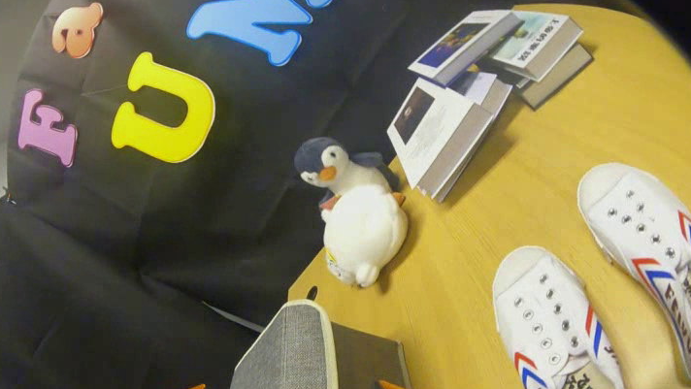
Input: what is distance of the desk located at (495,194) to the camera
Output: 407 millimetres
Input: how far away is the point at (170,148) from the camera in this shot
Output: 802 millimetres
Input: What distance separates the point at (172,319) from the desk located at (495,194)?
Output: 1007 millimetres
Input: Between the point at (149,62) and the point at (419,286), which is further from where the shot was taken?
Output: the point at (149,62)
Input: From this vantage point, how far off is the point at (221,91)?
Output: 749 millimetres
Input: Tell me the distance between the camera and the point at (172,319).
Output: 854 millimetres
